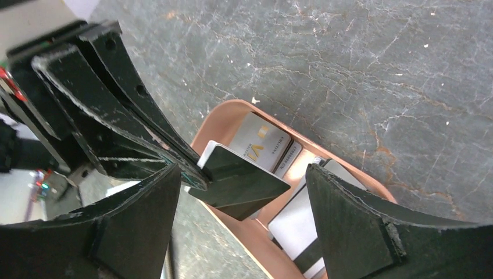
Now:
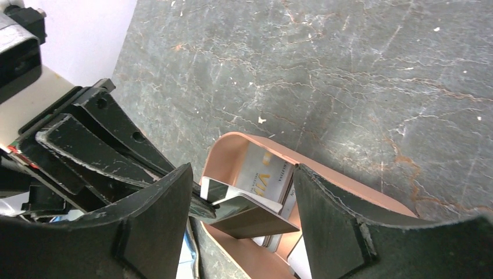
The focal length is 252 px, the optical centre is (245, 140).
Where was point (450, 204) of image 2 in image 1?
[415, 190]
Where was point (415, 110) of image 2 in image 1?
[399, 110]
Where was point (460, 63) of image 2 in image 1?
[440, 77]
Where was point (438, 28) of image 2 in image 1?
[427, 45]
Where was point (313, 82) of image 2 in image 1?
[312, 72]
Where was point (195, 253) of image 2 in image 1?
hidden
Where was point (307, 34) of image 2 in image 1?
[312, 27]
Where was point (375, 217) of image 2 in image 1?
on the gripper
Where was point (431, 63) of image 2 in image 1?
[417, 73]
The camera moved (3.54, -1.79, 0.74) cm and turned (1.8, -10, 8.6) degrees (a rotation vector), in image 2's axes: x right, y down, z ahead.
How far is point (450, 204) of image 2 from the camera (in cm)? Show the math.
Same point in image 1: (415, 190)
Lens distortion: small
With the camera's turn undone = (415, 190) rotated by (-1.8, 10, -8.6) degrees = (497, 173)
Parallax in x = 497 − 450 = 47 px
Pixels from centre = 497 − 245 = 252 px
Depth = (focal length × move right − pixels from centre × move ahead) / parallax = (252 × 3.54 − 252 × 0.74) / 47 = (892.08 − 186.48) / 47 = 705.6 / 47 = 15.0 cm
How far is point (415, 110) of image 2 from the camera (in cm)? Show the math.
Same point in image 1: (399, 110)
Lens distortion: small
With the camera's turn undone = (399, 110) rotated by (-1.8, 10, -8.6) degrees = (459, 85)
Parallax in x = 459 − 415 = 44 px
Pixels from centre = 459 − 245 = 214 px
Depth = (focal length × move right − pixels from centre × move ahead) / parallax = (252 × 3.54 − 214 × 0.74) / 44 = (892.08 − 158.36) / 44 = 733.72 / 44 = 16.7 cm
